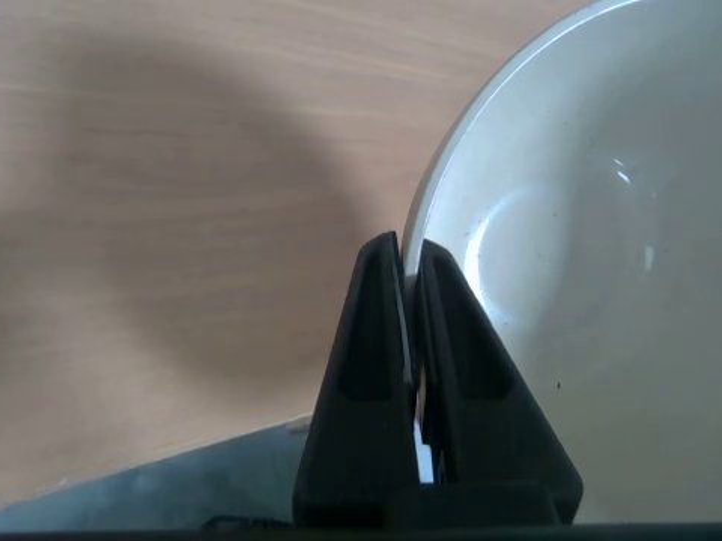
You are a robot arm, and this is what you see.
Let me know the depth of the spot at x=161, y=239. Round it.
approximately 20cm
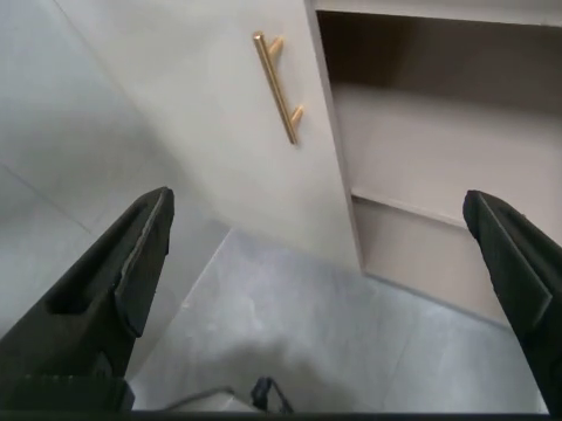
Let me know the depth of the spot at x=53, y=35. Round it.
approximately 55cm
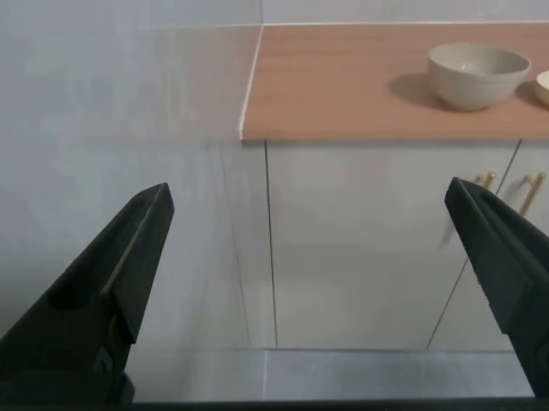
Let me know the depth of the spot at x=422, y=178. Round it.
approximately 60cm
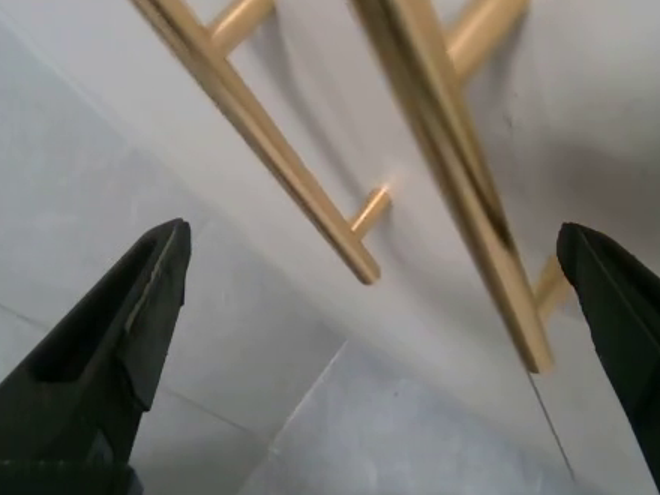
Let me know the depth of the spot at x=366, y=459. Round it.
approximately 78cm
